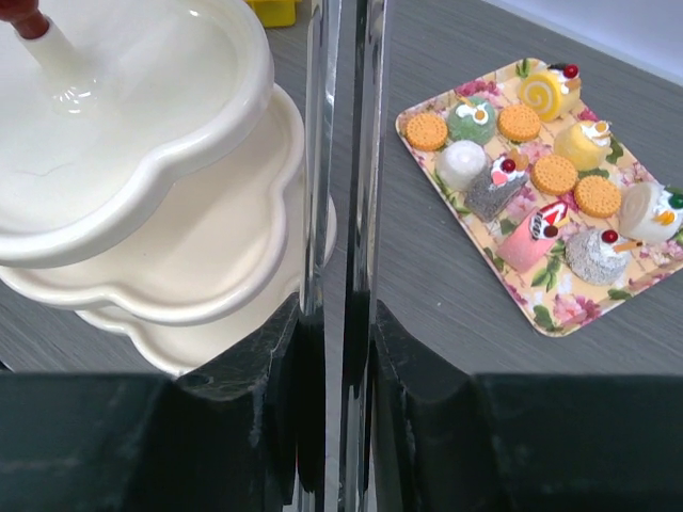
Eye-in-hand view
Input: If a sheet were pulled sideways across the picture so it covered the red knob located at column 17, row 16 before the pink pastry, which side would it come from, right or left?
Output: Left
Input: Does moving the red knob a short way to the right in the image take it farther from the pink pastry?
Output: No
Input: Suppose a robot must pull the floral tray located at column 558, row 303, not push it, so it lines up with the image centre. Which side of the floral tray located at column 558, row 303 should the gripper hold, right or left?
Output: Left
